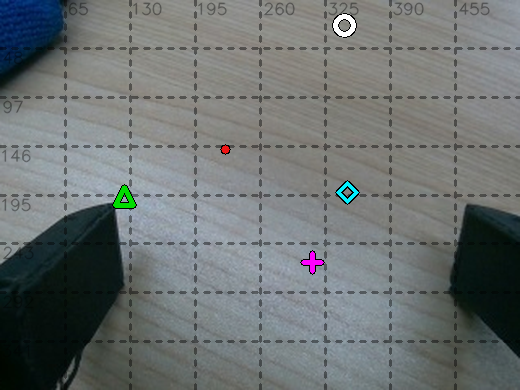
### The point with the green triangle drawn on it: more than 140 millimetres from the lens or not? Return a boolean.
false

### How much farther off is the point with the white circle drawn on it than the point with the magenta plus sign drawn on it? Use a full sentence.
Taking the point with the magenta plus sign drawn on it as the reference, the point with the white circle drawn on it is farther away by 45 millimetres.

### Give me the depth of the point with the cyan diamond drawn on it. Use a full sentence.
From the viewpoint of this photo, the point with the cyan diamond drawn on it is 111 millimetres away.

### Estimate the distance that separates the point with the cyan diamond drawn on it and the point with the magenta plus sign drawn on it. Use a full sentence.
Measured point to point, the point with the cyan diamond drawn on it and the point with the magenta plus sign drawn on it are 25 millimetres apart.

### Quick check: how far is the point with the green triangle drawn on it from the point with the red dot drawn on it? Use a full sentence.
The distance from the point with the green triangle drawn on it to the point with the red dot drawn on it is 36 millimetres.

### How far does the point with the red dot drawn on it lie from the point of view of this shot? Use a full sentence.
The point with the red dot drawn on it has a depth from the camera of 118 millimetres.

